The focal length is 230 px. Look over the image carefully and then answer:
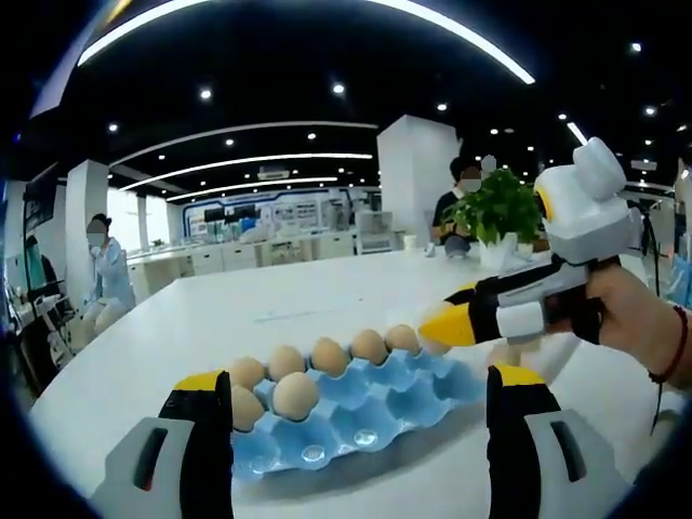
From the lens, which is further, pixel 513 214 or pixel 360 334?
pixel 513 214

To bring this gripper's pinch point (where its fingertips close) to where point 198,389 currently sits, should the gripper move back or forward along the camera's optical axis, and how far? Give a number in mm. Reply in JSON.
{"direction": "back", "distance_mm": 56}

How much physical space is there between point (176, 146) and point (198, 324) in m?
4.812

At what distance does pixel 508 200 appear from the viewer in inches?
22.39

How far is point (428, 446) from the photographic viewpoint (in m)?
0.142

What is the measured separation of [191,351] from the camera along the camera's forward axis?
0.294 metres

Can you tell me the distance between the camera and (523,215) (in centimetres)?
57.7

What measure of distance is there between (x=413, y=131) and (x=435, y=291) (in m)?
3.466

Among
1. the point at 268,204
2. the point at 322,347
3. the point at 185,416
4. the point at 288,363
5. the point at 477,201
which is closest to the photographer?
the point at 185,416

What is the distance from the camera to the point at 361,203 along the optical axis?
5.953m

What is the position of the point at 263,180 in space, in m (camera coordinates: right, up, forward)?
(-2.374, 2.230, 5.403)

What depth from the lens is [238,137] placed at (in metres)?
3.577

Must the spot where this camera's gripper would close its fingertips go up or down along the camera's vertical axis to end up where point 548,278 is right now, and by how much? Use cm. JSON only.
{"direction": "up", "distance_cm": 4.2}

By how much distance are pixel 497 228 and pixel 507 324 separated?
61.4cm

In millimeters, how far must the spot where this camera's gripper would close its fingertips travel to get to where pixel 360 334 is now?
129

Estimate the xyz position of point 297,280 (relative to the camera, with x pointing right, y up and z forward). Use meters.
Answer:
(-0.183, -0.051, 0.737)

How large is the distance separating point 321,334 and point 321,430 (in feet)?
0.751

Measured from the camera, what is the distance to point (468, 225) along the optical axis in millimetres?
726

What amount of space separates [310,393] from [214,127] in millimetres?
4283

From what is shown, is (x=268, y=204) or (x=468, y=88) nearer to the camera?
(x=468, y=88)

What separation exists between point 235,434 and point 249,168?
635.3 centimetres

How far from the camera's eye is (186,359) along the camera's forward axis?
27.0 cm

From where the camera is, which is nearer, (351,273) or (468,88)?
(351,273)

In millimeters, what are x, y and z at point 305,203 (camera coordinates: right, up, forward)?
(-1321, 1672, 6023)

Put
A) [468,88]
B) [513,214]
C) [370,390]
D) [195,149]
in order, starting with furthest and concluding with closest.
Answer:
[195,149]
[468,88]
[513,214]
[370,390]

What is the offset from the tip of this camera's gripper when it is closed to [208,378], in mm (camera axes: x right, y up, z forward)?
(-63, -1, -45)

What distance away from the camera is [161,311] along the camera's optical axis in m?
0.458
